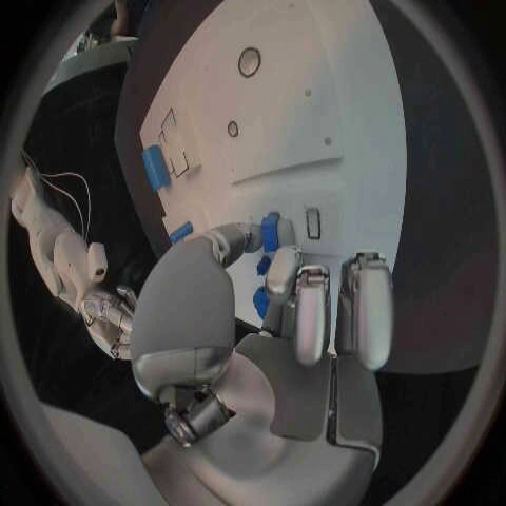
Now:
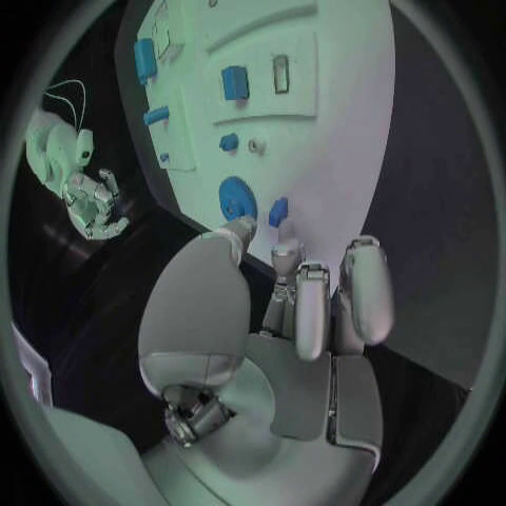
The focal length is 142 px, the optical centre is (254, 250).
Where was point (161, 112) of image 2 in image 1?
[184, 228]
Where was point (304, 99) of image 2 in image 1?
[334, 238]
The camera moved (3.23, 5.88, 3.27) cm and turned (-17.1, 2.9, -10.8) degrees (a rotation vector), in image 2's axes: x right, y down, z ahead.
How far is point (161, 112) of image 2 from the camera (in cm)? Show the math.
Match in image 1: (184, 228)
Lens distortion: too large to triangulate
Estimated depth ≈ 14.5 cm
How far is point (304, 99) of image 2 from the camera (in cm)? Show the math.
Match in image 1: (334, 238)
Lens distortion: too large to triangulate
Estimated depth ≈ 7.7 cm
